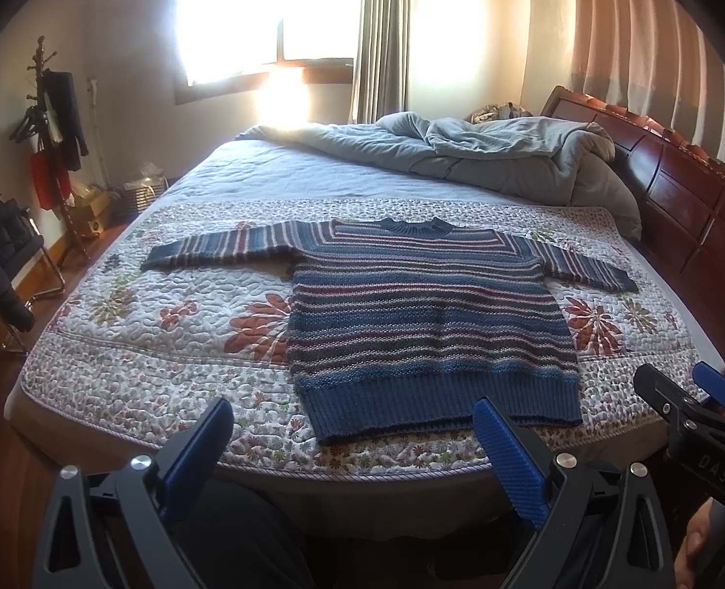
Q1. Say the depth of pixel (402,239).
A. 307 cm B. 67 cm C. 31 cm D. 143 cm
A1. B.

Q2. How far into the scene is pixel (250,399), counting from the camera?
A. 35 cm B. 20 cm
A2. A.

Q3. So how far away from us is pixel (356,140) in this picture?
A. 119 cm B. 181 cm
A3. A.

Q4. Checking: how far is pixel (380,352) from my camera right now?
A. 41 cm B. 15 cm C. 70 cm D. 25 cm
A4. A.

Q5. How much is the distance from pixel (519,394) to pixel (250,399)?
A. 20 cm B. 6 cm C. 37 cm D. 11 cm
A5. C.

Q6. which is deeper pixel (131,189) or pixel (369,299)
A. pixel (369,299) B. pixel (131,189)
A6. B.

